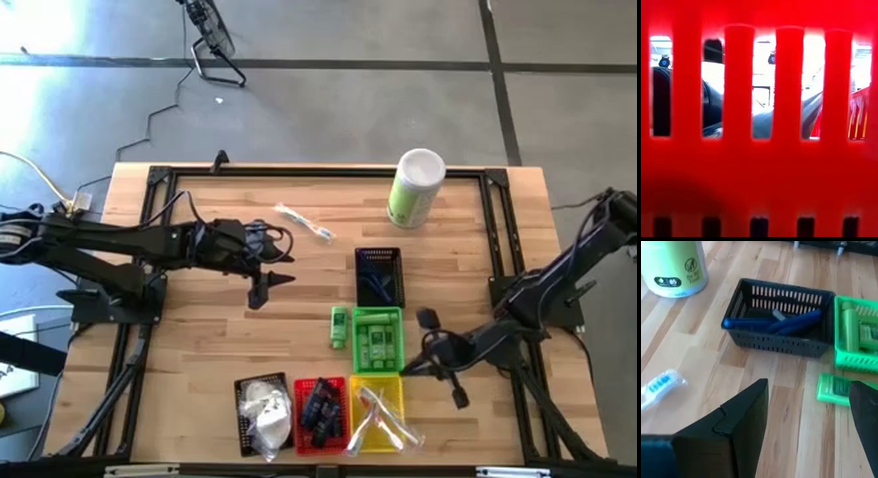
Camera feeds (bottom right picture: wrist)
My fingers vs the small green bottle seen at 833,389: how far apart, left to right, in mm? 47 mm to the right
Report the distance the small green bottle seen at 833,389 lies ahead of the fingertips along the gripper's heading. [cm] ~16.7 cm
